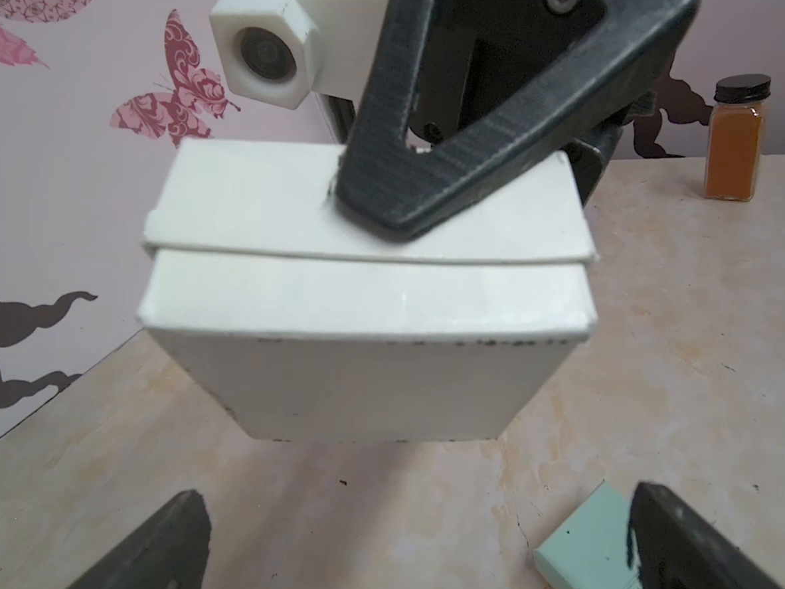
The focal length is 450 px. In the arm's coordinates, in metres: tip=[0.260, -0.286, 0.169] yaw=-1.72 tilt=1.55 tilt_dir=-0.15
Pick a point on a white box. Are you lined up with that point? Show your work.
White box: pixel (345, 335)
Where the gripper would land if lowered vertically: (415, 512)
Offset right in the image ≈ 0.001 m
Offset up in the image ≈ -0.004 m
Image right, in the arm's axes = (cos(yaw), sin(yaw)) = (cos(-1.72), sin(-1.72)) = (-0.149, -0.989)
Image up, in the arm's axes = (-sin(yaw), cos(yaw)) = (0.989, -0.149)
Move = offset right × image right + offset up × image up = 0.001 × (-0.149, -0.989) + (-0.004) × (0.989, -0.149) = (-0.004, 0.000) m
New position = tip + move = (0.260, -0.286) + (-0.004, 0.000) = (0.256, -0.286) m
Length of the move = √((-0.004)² + 0.000²) = 0.004 m
Lined up (within 0.02 m)? 0.004 < 0.02, so yes
